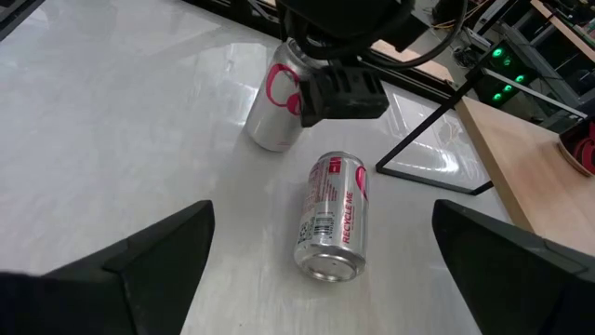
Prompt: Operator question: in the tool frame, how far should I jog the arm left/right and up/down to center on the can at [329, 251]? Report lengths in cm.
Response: Move the gripper 1.7 cm right and 9.7 cm down.

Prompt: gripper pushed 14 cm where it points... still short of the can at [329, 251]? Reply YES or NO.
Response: NO

